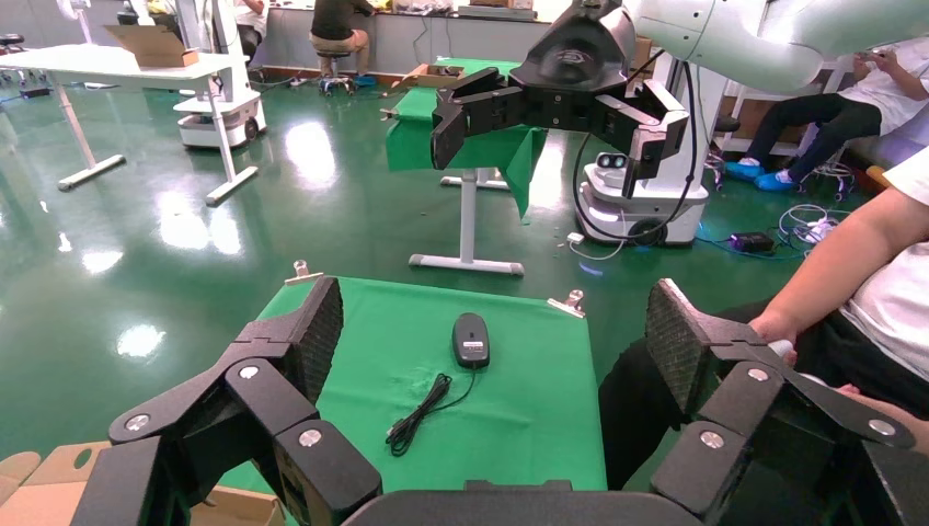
To pick up the mouse at (x=471, y=339), how wide is it across? (in mm) Reply in plain English.
Answer:
It measures about 64 mm.
What's the camera depth reading for the mouse at (x=471, y=339)? (in mm) Reply in plain English.
Answer:
Approximately 851 mm.
